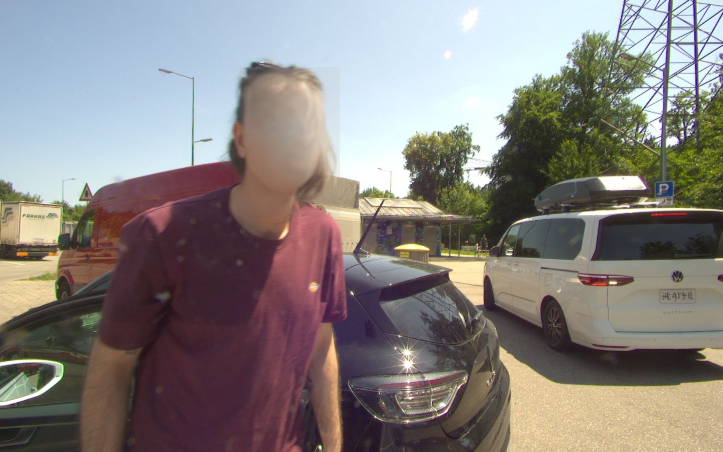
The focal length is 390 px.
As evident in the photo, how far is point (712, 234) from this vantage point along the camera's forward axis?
4.53m

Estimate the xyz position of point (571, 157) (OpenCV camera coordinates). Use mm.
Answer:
(17076, -5314, 32191)

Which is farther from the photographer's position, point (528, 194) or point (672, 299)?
point (528, 194)

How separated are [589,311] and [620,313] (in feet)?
1.00

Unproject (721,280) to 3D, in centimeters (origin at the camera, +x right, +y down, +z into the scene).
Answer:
(400, 58, 437)

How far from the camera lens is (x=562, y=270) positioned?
5225 mm

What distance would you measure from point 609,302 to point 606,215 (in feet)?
3.15

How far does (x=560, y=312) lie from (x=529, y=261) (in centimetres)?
113

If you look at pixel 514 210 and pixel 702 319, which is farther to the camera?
pixel 514 210

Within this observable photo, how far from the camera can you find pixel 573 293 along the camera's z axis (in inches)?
193

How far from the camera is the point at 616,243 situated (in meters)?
4.52

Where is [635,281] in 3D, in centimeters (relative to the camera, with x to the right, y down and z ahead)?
(310, 61, 445)

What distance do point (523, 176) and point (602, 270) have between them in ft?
167

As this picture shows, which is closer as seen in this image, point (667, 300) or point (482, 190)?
point (667, 300)

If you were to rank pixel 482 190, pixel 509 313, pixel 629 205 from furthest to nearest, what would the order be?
1. pixel 482 190
2. pixel 509 313
3. pixel 629 205

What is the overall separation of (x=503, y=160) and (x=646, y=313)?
161 feet

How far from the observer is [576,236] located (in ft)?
15.9

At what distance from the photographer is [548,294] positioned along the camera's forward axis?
5525 millimetres

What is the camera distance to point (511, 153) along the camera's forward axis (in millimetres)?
49471

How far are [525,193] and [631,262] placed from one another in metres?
47.6

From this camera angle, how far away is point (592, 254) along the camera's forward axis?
4.63 m

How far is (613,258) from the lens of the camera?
449cm

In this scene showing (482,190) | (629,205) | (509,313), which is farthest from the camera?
(482,190)
